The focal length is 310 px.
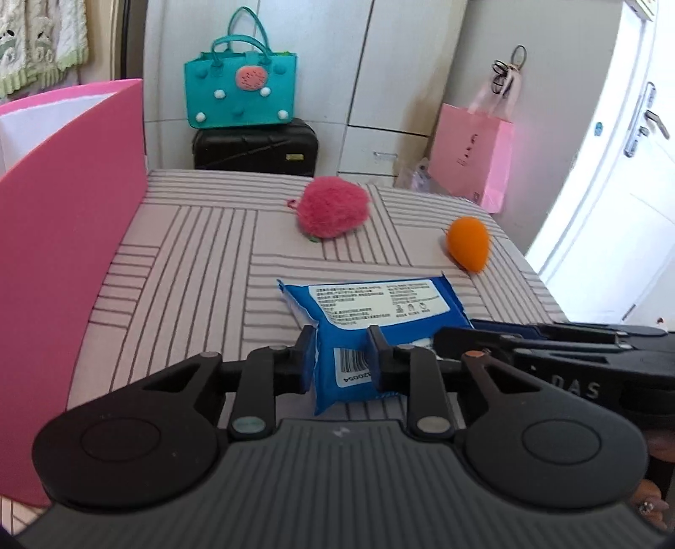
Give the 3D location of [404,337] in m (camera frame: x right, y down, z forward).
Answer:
(0.036, 0.042, 0.169)

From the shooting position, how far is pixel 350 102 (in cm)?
99.1

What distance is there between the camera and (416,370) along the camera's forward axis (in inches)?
3.53

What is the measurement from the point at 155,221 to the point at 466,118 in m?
0.883

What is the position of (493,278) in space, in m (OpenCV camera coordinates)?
(0.141, 0.017, 0.266)

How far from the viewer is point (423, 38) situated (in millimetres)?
869

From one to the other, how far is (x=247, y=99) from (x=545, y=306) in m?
0.809

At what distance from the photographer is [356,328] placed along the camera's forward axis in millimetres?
165

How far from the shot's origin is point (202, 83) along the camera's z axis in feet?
2.178

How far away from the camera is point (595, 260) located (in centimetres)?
74.3

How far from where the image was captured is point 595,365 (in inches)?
3.08

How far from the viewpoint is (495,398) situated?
0.065 metres

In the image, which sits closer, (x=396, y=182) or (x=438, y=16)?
(x=438, y=16)

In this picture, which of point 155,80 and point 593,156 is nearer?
point 593,156

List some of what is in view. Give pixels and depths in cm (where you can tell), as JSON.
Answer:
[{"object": "pink box", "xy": [63, 261]}, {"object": "striped tabletop", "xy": [190, 254], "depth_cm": 21.4}]

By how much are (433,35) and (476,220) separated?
3.238 ft

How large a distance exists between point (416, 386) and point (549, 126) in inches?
31.64

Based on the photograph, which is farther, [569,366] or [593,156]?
[593,156]
